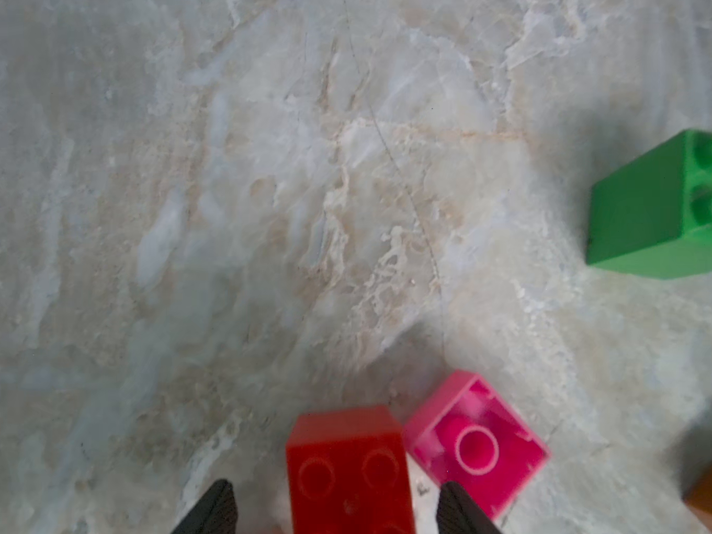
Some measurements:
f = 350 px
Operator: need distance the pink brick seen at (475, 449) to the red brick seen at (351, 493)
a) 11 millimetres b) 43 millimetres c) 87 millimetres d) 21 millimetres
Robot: b
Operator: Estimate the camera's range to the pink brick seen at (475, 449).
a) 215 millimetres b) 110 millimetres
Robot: b
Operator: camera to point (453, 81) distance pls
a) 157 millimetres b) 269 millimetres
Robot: a
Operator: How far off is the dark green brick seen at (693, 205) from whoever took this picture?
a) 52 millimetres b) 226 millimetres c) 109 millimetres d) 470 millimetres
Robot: c
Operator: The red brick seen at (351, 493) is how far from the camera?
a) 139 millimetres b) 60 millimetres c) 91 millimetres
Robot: c
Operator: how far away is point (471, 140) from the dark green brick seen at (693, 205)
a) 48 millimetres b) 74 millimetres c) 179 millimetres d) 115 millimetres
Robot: b
